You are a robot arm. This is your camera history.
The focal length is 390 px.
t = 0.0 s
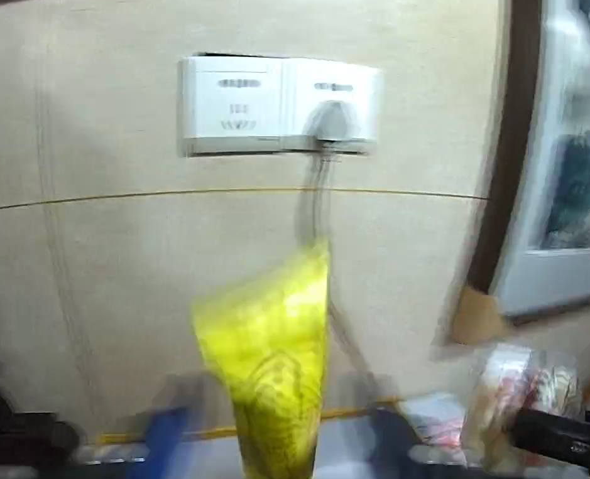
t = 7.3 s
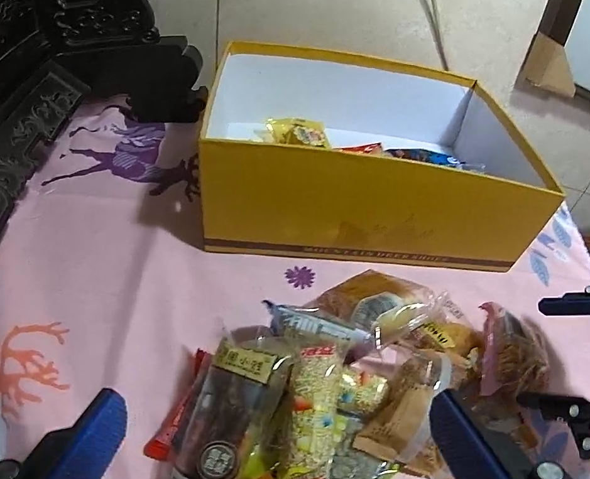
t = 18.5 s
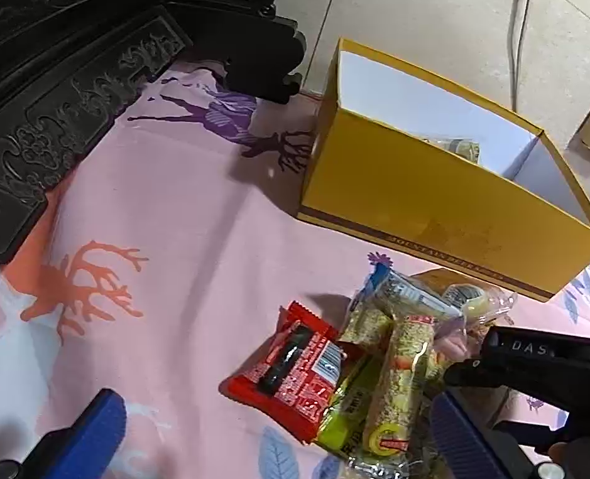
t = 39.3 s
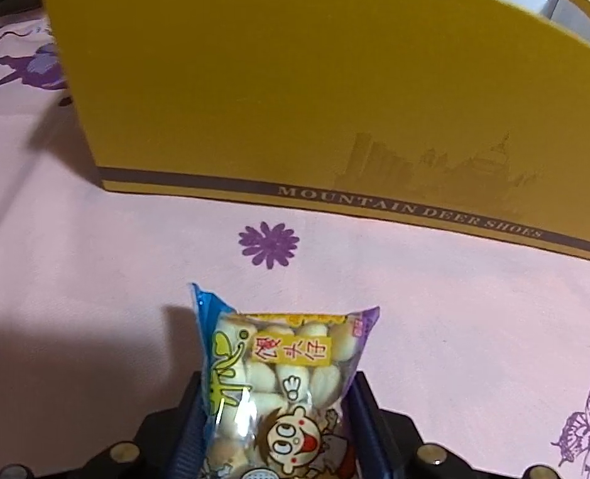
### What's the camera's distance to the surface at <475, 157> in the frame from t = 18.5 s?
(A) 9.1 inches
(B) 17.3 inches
B

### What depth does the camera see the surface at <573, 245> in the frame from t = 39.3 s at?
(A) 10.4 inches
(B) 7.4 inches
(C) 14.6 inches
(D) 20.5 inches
B

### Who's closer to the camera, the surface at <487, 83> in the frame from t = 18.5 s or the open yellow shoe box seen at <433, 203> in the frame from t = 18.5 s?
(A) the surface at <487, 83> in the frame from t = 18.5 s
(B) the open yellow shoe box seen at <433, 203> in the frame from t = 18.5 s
B

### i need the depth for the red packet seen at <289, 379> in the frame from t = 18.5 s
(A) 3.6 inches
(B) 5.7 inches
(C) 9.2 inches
C

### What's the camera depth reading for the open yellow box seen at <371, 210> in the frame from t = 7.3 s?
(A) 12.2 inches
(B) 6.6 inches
A

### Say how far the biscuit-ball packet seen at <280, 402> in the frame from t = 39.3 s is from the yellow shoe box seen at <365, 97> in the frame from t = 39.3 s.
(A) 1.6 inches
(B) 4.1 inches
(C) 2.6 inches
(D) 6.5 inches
B

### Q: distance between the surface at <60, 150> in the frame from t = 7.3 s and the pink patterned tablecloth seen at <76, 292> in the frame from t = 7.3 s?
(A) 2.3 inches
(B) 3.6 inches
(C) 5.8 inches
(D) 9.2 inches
D

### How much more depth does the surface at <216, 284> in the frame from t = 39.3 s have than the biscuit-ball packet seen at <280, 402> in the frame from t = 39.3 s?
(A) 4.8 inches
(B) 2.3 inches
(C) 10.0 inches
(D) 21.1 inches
B

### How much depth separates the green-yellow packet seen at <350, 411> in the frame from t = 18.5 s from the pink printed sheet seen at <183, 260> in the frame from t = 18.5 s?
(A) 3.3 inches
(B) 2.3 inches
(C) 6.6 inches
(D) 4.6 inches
B

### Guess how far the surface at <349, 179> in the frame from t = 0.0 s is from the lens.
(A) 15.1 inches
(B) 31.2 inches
A

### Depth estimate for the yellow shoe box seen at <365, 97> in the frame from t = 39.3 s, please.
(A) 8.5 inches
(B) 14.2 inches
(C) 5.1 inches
C

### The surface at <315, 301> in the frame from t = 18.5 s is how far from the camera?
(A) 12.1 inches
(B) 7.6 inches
A

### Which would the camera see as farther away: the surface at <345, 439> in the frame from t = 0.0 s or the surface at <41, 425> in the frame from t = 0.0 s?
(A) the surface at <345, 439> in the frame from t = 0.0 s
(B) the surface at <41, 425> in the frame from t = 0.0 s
A

